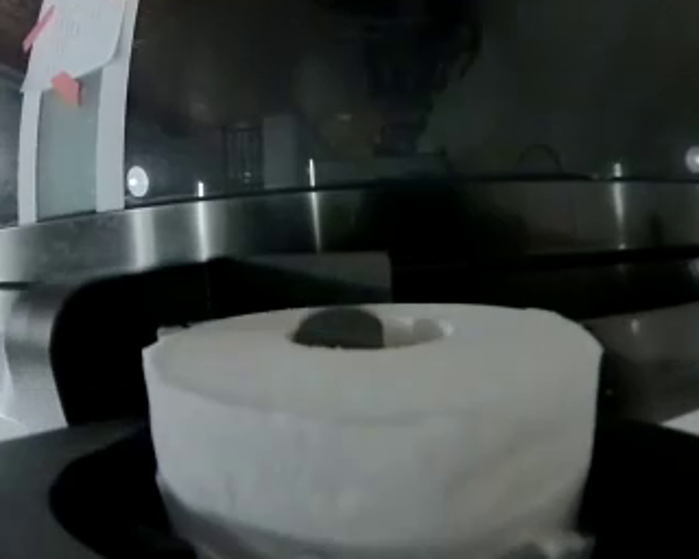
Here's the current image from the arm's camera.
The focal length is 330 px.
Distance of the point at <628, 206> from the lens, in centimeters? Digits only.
30.5

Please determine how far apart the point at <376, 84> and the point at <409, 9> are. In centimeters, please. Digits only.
10.7

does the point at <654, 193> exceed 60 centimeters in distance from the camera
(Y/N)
N

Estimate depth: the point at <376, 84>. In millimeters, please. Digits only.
331

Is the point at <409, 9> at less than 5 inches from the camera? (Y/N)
N

